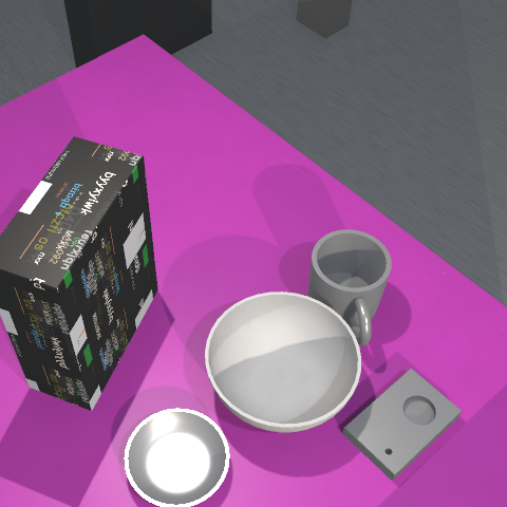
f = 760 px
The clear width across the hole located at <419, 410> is 2.8 cm.
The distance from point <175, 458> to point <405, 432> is 19.4 cm.
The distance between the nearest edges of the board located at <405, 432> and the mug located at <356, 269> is 4.0 cm.
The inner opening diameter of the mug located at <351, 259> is 6.3 cm.
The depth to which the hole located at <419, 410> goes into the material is 0.6 cm.
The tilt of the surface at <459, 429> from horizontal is 0 degrees.
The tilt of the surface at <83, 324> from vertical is 0 degrees.
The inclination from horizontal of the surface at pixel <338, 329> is 76 degrees.
